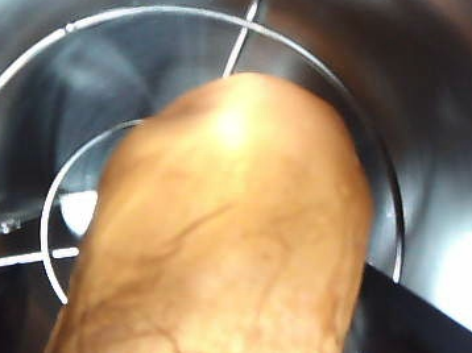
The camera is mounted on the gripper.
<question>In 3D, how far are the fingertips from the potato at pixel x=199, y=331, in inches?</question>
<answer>1.3 inches.</answer>
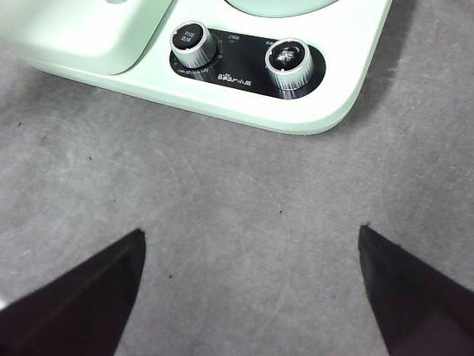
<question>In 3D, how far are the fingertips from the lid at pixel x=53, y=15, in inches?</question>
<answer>12.7 inches.</answer>
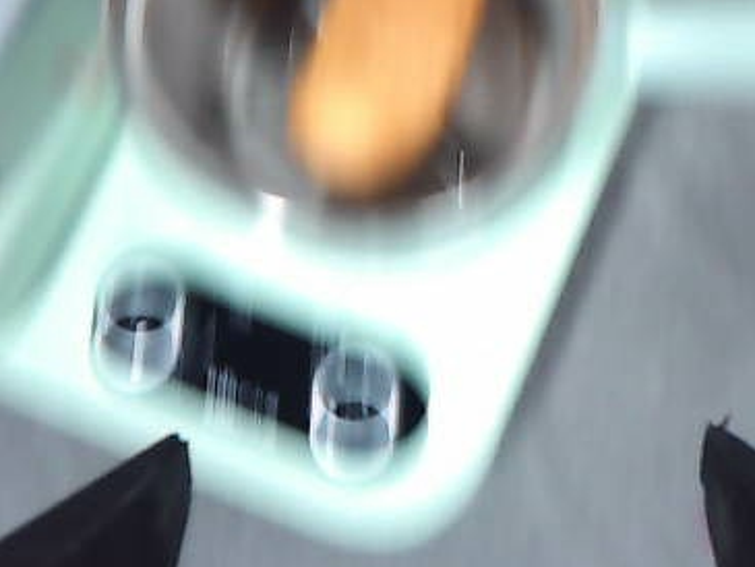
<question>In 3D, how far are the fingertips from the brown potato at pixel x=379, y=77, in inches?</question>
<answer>7.4 inches.</answer>
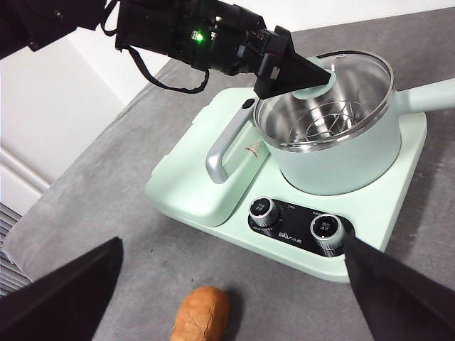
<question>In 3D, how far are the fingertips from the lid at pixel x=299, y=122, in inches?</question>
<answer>12.3 inches.</answer>
